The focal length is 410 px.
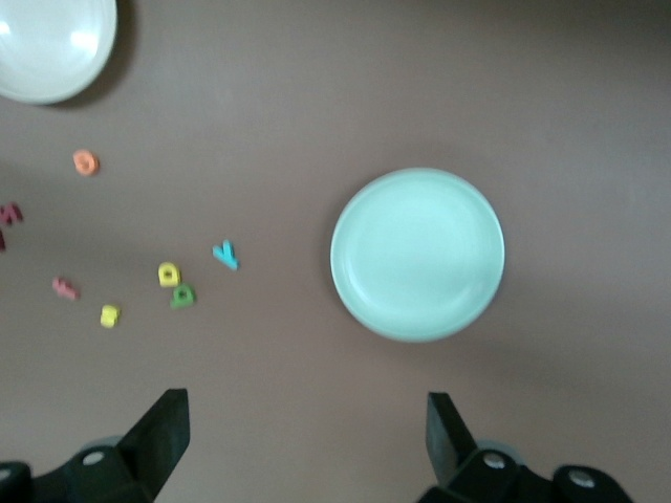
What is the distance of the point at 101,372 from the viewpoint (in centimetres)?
54.9

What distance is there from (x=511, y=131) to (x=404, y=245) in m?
0.177

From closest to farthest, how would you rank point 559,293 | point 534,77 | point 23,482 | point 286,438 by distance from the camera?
point 23,482
point 534,77
point 559,293
point 286,438

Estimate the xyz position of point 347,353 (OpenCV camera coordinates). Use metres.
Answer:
(0.012, 0.129, 0.522)

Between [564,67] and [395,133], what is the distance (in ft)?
0.644

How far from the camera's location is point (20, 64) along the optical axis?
466 mm

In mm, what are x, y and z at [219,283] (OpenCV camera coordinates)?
(-150, 38, 514)

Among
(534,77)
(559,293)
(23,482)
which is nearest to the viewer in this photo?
(23,482)

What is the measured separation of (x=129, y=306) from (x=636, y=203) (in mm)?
635

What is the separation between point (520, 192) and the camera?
0.470 metres

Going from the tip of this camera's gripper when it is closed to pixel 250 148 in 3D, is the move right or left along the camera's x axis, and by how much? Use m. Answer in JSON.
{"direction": "left", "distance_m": 0.093}

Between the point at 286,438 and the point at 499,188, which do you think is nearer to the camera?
the point at 499,188

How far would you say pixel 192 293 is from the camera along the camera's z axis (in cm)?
51.4

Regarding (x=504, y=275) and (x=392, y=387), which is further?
(x=392, y=387)

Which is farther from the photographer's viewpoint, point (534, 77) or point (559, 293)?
point (559, 293)

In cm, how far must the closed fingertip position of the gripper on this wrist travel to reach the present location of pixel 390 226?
33.6

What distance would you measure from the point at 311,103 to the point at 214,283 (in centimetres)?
25.1

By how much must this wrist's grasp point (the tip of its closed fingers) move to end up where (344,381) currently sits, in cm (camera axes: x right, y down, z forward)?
(1.9, 10.9, 36.6)

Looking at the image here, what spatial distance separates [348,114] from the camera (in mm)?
465

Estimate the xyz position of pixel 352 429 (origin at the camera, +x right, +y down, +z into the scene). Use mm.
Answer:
(20, 236, 543)

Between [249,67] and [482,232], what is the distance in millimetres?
328

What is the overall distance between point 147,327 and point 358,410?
0.299 metres

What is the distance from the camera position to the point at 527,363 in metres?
0.509

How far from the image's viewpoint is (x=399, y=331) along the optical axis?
49.6 cm

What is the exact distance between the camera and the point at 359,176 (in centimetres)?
47.8

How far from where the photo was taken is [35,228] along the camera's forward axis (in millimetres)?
514

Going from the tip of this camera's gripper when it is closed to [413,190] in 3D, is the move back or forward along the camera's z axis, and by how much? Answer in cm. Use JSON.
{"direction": "forward", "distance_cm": 30.2}
